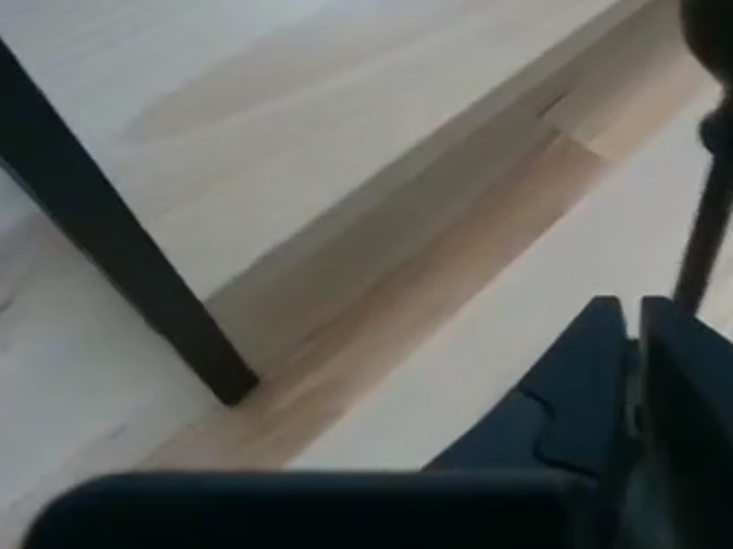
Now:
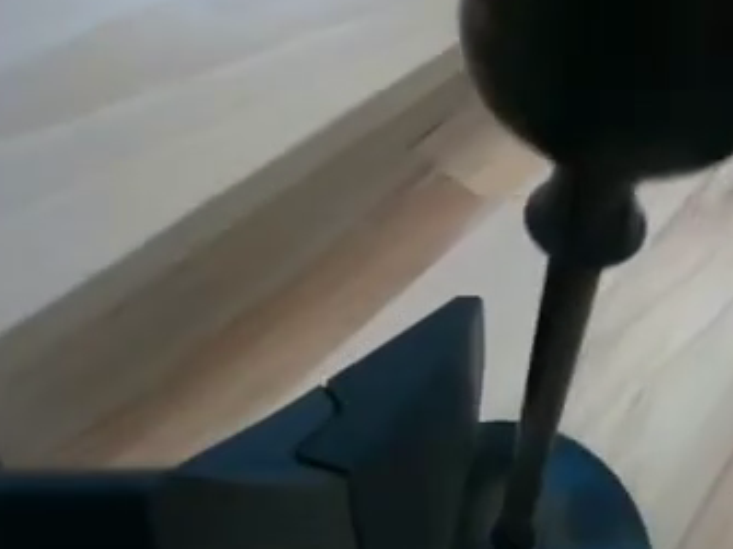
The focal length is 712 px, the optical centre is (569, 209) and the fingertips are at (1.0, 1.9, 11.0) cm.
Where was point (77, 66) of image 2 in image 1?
[275, 57]
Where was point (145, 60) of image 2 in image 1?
[326, 50]
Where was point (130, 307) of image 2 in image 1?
[336, 244]
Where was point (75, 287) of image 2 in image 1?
[300, 228]
